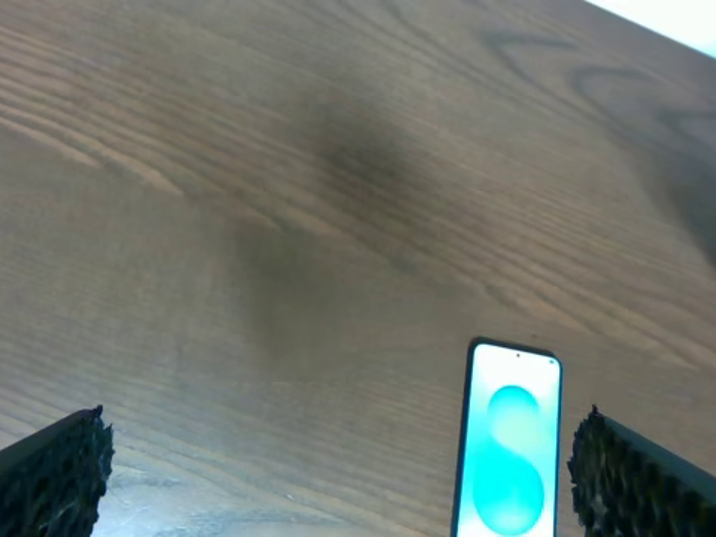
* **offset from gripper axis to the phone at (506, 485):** right: 114mm; down: 214mm
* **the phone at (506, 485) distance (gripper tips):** 295mm
